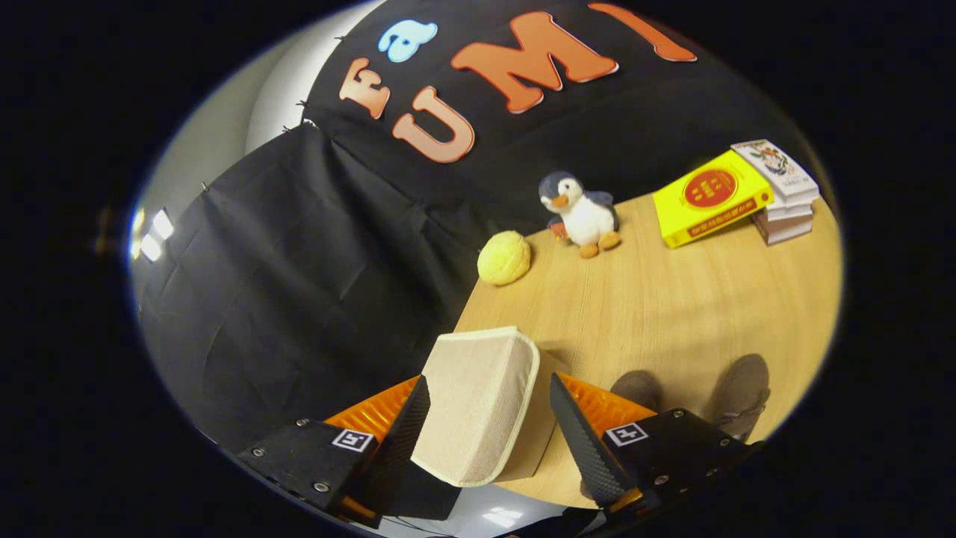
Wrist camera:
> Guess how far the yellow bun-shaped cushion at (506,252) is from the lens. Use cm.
It's about 67.1 cm away.
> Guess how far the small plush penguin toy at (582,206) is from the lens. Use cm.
It's about 51.9 cm away.
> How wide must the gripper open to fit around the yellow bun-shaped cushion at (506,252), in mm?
My estimate is 147 mm.
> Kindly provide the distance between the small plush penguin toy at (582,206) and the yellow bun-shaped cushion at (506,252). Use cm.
Roughly 25.5 cm.
